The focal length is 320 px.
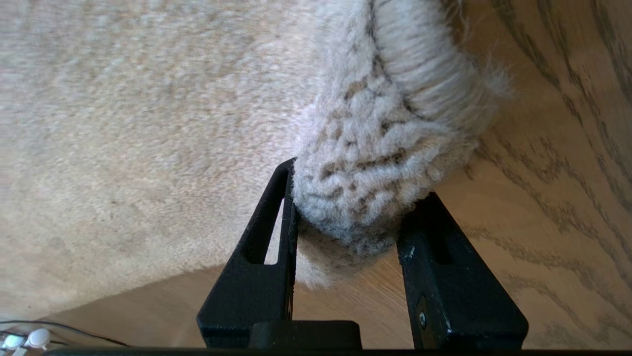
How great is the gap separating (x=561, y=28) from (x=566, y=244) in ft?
0.460

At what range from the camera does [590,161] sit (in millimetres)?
165

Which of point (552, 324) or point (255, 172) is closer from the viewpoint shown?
point (255, 172)

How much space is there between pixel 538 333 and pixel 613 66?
0.261 m

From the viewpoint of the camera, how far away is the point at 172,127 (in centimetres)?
19.4

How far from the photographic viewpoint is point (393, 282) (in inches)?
11.34

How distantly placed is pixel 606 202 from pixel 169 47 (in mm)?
246

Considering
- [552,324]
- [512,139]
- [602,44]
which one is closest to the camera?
[602,44]

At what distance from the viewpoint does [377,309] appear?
0.330 metres

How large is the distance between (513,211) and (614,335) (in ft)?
0.598

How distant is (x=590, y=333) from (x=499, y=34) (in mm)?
286

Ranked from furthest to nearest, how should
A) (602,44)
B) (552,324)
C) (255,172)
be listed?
(552,324) → (255,172) → (602,44)

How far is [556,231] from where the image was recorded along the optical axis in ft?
0.665

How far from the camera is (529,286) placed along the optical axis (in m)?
0.250

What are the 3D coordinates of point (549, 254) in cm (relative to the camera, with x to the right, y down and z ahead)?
(15.4, 4.9, 21.9)

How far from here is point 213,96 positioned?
0.582 ft

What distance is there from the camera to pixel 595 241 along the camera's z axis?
0.662 feet

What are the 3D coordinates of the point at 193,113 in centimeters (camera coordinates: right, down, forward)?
(-7.4, -4.0, 18.6)

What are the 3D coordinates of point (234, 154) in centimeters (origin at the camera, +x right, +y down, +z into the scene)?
(-5.4, -1.7, 20.1)

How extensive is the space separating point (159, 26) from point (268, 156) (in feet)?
0.281

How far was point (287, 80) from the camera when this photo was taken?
163 millimetres

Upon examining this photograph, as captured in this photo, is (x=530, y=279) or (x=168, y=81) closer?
(x=168, y=81)

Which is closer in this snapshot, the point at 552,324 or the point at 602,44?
the point at 602,44
